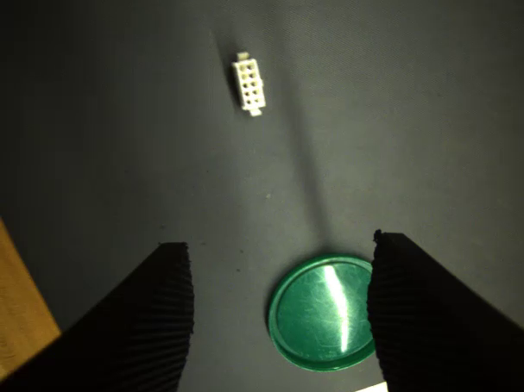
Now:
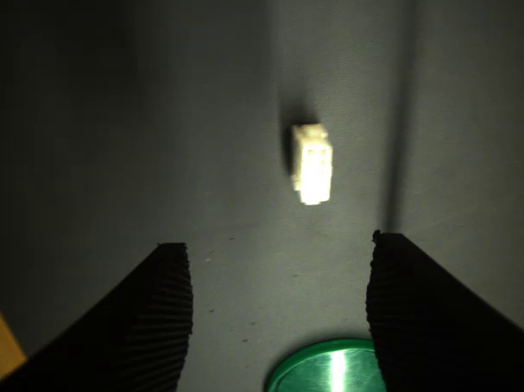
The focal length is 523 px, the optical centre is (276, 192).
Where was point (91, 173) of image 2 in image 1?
[32, 119]
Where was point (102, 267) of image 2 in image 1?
[55, 210]
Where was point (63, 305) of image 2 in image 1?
[27, 255]
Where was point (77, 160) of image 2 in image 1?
[18, 109]
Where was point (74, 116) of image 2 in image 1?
[10, 70]
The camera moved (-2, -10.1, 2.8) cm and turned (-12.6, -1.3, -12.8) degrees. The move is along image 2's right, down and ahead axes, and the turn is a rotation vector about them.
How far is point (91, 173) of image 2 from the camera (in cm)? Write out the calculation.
Same point in image 1: (32, 119)
Lens distortion: small
Without the rotation = (32, 119) rotated by (12.6, 1.3, 12.8) degrees = (67, -57)
Shift in y = -57 − 173 = -230 px
Pixels from centre = -57 − 192 = -249 px
Depth = (focal length × move down − pixels from centre × move ahead) ÷ shift = (523 × (-10.1) − (-249) × 2.8) ÷ (-230) = (-5282.3 − (-697.2)) ÷ (-230) = -4585.1 ÷ (-230) = 19.9 cm
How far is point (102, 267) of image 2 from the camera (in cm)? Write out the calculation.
Same point in image 1: (55, 210)
Lens distortion: small
Without the rotation = (55, 210) rotated by (12.6, 1.3, 12.8) degrees = (78, 46)
Shift in y = 46 − 267 = -221 px
Pixels from centre = 46 − 192 = -146 px
Depth = (focal length × move down − pixels from centre × move ahead) ÷ shift = (523 × (-10.1) − (-146) × 2.8) ÷ (-221) = (-5282.3 − (-408.8)) ÷ (-221) = -4873.5 ÷ (-221) = 22.1 cm
